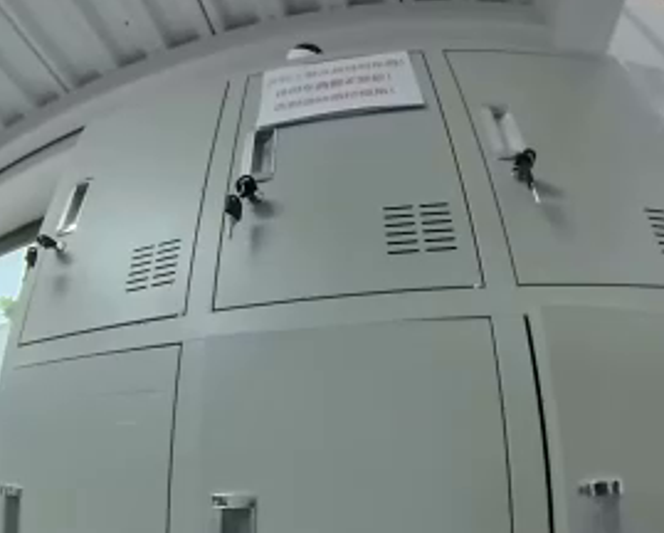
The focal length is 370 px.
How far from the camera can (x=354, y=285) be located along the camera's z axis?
355 millimetres

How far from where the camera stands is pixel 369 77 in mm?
550

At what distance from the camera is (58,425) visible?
0.322 m

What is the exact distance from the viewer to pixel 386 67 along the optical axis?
56.0 centimetres

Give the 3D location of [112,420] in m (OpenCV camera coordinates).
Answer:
(-0.222, 0.139, 0.315)

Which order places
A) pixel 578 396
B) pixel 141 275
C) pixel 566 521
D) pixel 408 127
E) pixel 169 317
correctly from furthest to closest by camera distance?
1. pixel 408 127
2. pixel 141 275
3. pixel 169 317
4. pixel 578 396
5. pixel 566 521

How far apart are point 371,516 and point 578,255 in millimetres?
313

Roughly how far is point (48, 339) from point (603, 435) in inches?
23.41

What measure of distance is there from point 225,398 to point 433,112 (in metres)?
0.421

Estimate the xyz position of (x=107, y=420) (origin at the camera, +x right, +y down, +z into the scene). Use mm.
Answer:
(-228, 139, 316)

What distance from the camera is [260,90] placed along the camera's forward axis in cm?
57.6

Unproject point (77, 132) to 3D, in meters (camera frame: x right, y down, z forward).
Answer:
(-1.088, -0.668, 1.542)

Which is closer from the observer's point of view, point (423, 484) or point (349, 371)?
point (423, 484)

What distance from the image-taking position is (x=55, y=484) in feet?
0.932

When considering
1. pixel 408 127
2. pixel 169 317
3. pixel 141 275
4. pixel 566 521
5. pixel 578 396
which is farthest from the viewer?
pixel 408 127

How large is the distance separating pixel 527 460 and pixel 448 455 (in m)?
0.064

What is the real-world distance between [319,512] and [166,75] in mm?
1655

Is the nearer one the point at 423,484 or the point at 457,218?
the point at 423,484

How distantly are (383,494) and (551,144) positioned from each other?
0.437 m

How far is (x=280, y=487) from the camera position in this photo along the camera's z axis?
0.256 metres

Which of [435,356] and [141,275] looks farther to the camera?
[141,275]

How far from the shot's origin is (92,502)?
0.881 ft

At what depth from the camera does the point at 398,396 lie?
0.938ft
